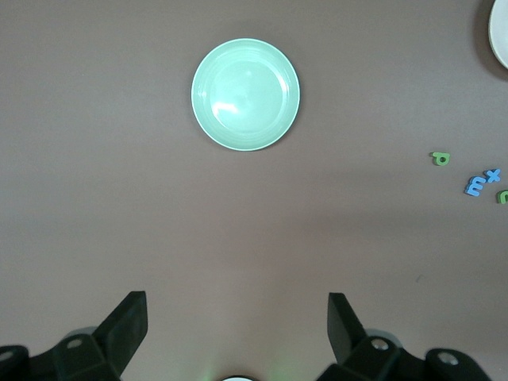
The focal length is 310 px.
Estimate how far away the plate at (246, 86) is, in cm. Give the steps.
Real size ≈ 20.0 cm
Edge pixels: (245, 38), (245, 150)
Size in the image = 150 - 38 = 112 px
Distance = focal length × real size / size in the image = 310 × 20.0 / 112 = 55.4 cm
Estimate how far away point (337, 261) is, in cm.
64.3
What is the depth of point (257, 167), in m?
0.613
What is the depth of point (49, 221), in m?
0.651
